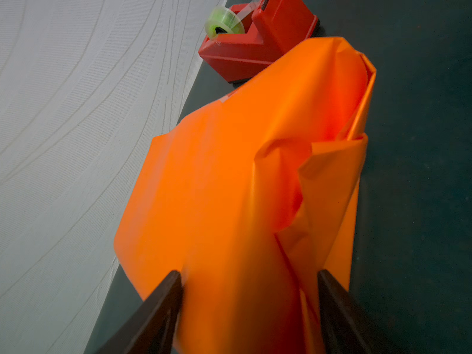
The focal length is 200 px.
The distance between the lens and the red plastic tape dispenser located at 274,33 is 19.3 cm.
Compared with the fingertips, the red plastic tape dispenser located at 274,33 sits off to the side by 3.0 cm right.
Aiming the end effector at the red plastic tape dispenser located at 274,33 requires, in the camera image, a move up.
